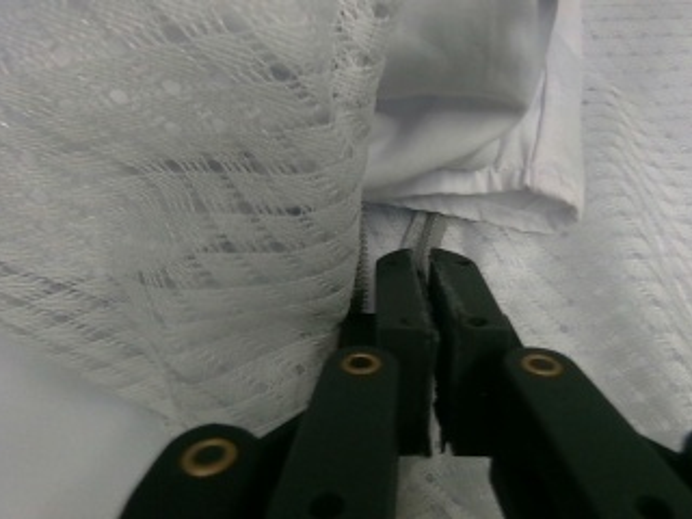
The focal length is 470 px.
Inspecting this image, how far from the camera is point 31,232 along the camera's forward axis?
0.284 feet

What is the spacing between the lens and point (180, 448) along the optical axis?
5.9 cm

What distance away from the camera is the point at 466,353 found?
7.5 centimetres

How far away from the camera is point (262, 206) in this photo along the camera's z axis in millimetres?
80

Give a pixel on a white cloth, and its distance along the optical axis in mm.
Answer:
(463, 111), 98 mm

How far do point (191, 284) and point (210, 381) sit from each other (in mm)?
19

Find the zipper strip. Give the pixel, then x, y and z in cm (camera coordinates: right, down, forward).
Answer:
(420, 230), at (1.9, -0.7, 11.6)

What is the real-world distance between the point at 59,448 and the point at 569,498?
109 mm

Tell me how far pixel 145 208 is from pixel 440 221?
0.220 feet

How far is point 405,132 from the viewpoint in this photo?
0.328ft

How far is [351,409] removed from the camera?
2.42 inches

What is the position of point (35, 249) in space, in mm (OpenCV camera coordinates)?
(-55, -2, 87)

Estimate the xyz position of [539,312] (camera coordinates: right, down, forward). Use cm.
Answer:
(4.3, 1.2, 10.1)

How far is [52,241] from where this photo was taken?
0.09m

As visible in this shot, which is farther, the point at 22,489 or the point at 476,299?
the point at 22,489

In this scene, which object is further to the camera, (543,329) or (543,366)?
(543,329)

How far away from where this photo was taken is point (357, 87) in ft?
0.24

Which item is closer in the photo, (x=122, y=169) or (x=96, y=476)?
(x=122, y=169)

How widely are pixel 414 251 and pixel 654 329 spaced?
0.06 metres
